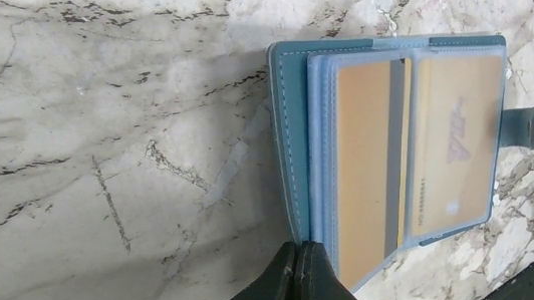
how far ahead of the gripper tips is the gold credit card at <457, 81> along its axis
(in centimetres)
6.0 cm
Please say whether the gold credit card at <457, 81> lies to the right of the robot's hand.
Yes
